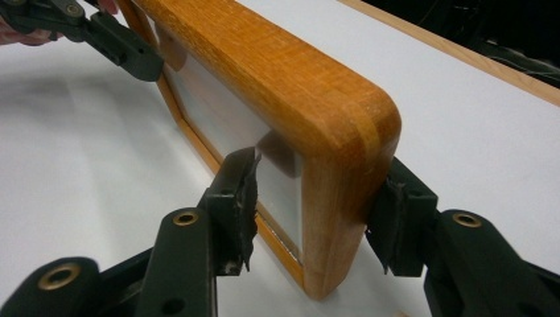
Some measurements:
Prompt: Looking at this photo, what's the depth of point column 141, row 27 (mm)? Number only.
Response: 171

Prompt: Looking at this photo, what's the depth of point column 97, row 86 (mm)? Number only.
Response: 269

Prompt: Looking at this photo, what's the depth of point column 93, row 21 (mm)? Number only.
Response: 149

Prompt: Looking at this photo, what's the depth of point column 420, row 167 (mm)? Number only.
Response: 217

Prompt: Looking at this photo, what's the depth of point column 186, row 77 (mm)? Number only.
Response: 153

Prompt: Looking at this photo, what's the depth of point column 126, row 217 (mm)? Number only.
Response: 177

